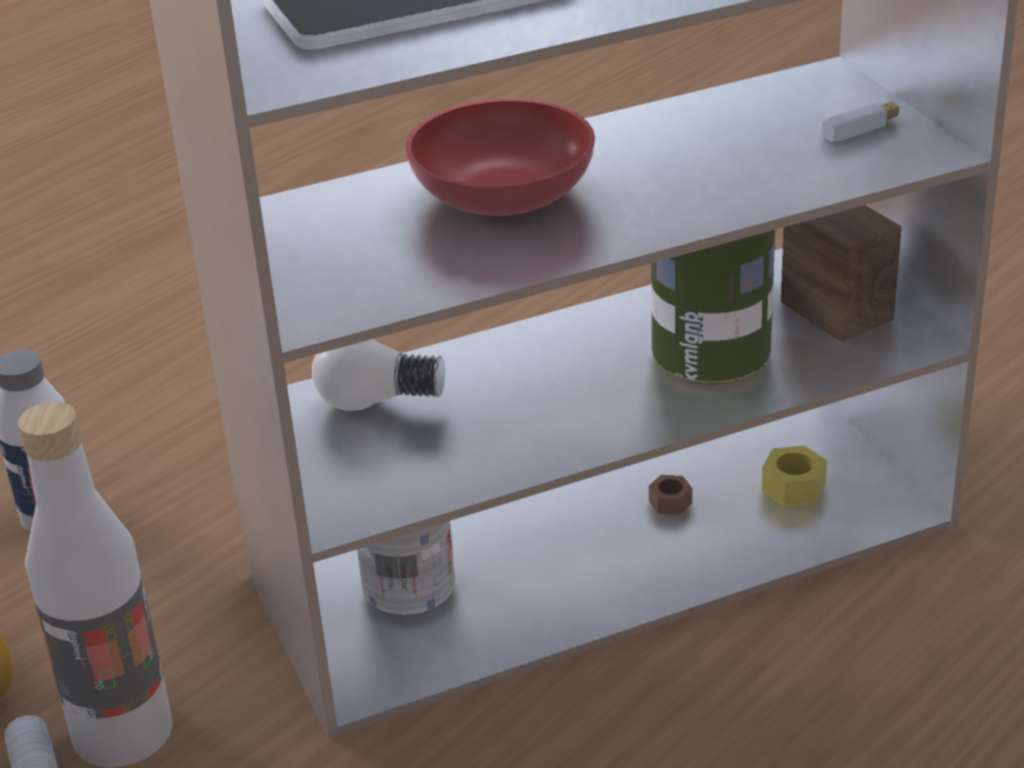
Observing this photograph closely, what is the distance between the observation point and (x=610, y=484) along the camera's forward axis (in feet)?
4.126

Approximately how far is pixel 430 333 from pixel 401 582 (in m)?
0.344

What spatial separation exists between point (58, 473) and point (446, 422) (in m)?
0.241

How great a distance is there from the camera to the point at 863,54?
115.3 cm

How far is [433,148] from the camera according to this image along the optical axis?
3.486ft

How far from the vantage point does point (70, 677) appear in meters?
1.035

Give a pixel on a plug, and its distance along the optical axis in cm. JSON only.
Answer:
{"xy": [858, 121], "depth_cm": 108.3}

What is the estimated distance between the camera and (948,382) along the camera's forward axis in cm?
116.3

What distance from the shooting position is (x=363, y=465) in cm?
106.9

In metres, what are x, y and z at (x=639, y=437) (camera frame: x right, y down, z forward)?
(0.075, 0.032, 1.077)

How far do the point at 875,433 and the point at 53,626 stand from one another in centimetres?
57.7

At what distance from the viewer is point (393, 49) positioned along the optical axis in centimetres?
90.5

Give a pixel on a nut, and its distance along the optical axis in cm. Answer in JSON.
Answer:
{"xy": [670, 494], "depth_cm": 122.3}

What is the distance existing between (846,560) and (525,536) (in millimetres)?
211

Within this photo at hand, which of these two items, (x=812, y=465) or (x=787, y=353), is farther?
(x=812, y=465)

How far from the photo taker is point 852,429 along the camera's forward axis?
1.295 metres

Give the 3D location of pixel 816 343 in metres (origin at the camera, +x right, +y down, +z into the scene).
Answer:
(0.191, -0.025, 1.149)

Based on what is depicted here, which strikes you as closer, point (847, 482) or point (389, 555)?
point (389, 555)

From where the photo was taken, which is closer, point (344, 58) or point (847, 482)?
point (344, 58)
